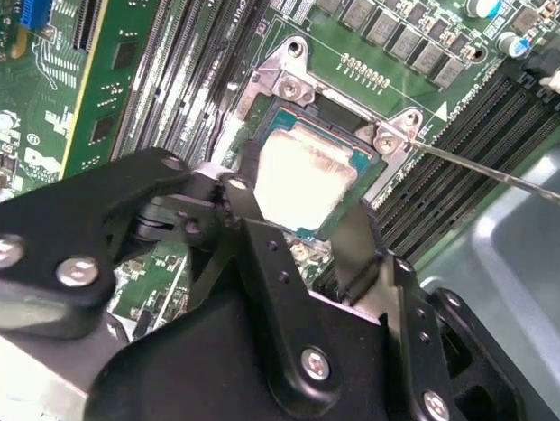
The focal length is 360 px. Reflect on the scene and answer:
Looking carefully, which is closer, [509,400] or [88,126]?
[509,400]

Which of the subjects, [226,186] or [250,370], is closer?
[250,370]

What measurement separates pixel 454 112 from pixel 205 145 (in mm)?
105

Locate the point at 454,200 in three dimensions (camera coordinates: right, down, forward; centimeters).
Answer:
(8.3, -0.5, 16.9)

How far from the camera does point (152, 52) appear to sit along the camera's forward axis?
0.436 ft

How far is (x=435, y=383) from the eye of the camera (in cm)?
7.3

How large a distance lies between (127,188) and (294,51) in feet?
0.276

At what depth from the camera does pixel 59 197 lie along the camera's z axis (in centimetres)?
7.2

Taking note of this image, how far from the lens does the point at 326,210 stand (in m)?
0.166

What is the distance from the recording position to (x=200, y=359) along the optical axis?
0.060 m

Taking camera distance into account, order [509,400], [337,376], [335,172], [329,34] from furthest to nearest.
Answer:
[335,172], [329,34], [509,400], [337,376]

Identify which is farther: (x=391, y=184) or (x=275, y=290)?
(x=391, y=184)

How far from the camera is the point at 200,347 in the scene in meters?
0.062

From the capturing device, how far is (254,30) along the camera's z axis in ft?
0.424

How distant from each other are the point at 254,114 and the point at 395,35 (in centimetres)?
6.0

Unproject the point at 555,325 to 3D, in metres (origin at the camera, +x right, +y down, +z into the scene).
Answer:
(0.101, 0.042, 0.129)

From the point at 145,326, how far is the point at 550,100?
0.240m

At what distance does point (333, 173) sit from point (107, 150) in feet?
0.313

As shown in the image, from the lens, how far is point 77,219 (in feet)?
0.227

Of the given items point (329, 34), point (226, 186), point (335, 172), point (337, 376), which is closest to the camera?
point (337, 376)

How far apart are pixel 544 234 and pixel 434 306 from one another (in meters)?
0.076

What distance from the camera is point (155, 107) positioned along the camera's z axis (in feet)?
0.474

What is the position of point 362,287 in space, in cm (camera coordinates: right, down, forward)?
(2.8, 2.6, 12.1)
